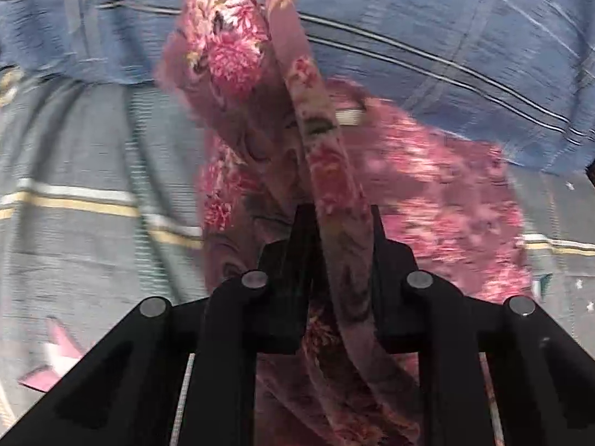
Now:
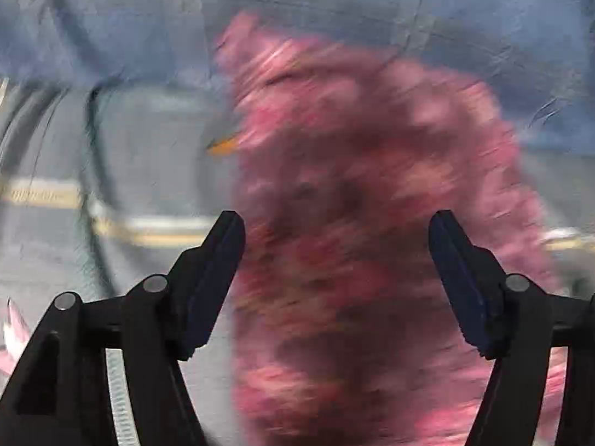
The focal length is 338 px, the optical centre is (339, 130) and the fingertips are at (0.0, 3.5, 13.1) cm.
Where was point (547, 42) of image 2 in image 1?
[540, 87]
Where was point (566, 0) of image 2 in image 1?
[564, 56]
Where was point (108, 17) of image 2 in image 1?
[161, 23]
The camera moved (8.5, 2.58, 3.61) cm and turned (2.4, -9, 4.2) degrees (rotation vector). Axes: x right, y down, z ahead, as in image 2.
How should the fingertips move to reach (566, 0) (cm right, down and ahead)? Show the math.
Match in image 1: (564, 56)
Lens distortion: large, but it has little effect on this depth
Without the rotation = (564, 56) rotated by (-2.4, 9, -4.2) degrees = (641, 42)
Disparity in x = 641 − 566 = 75 px
Pixels from centre = 641 − 339 = 302 px
Depth = (focal length × move right − pixels from centre × move ahead) / disparity = (338 × 8.5 − 302 × 3.61) / 75 = (2873 − 1090.22) / 75 = 1782.78 / 75 = 23.8 cm
Right of the camera ≈ 20.5 cm
Down from the camera ≈ -11.7 cm
From the fingertips = (right, down, depth) − fingertips = (20.5, -11.7, 23.8) − (0.0, 3.5, 13.1) = (20.5, -15.2, 10.7) cm
Between the fingers? no
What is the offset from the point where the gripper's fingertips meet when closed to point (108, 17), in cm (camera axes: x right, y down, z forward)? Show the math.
Match in image 1: (161, 23)
Lens distortion: too large to triangulate
Estimated depth ≈ 21.1 cm
Right of the camera ≈ -18.3 cm
Down from the camera ≈ -9.0 cm
From the fingertips = (right, down, depth) − fingertips = (-18.3, -9.0, 21.1) − (0.0, 3.5, 13.1) = (-18.3, -12.5, 8.0) cm
Between the fingers? no
